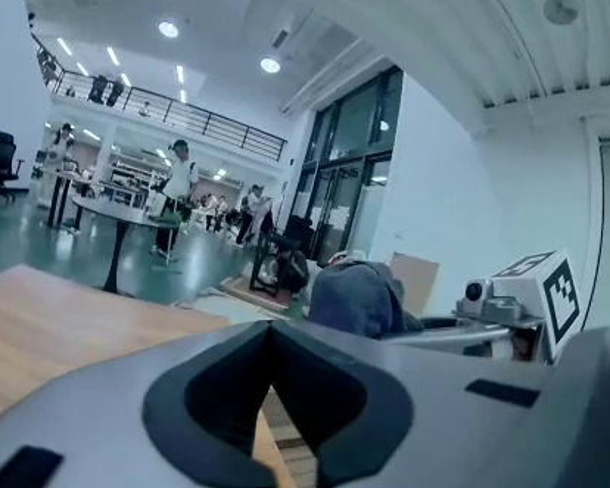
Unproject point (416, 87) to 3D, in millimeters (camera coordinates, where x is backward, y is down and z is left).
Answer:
(-2758, -2257, -1765)

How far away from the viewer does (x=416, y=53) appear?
122.6cm

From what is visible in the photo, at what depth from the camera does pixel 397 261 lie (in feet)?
8.93

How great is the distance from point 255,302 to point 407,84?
12.672 ft

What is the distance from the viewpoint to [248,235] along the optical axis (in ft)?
18.23

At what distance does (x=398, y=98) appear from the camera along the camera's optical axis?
364.9cm

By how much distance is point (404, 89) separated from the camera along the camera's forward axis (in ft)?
9.69

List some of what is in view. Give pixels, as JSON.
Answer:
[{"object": "cloth", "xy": [355, 300]}]

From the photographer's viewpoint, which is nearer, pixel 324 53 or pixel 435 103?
pixel 435 103

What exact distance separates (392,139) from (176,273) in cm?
407.1

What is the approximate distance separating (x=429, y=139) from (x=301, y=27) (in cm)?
398.1

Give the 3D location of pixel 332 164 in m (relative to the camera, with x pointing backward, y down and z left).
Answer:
(-4.848, -1.781, -0.650)

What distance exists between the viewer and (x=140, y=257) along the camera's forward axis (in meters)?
2.49

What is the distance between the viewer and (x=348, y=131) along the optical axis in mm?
4753

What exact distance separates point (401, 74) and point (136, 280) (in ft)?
18.12

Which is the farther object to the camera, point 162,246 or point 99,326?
point 162,246

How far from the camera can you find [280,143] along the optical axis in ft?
20.86

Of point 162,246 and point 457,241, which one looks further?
point 162,246
